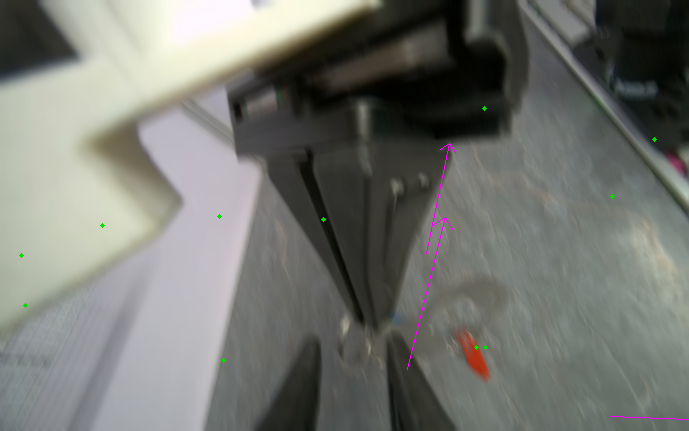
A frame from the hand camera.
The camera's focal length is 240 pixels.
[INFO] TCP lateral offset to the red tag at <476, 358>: 14.0 cm right.
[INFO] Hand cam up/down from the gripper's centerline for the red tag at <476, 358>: Down.
